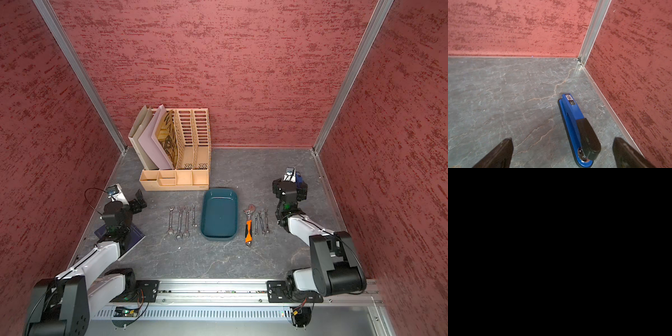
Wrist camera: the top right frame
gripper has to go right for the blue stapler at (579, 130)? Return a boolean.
true

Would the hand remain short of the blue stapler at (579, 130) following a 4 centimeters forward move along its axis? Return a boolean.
true

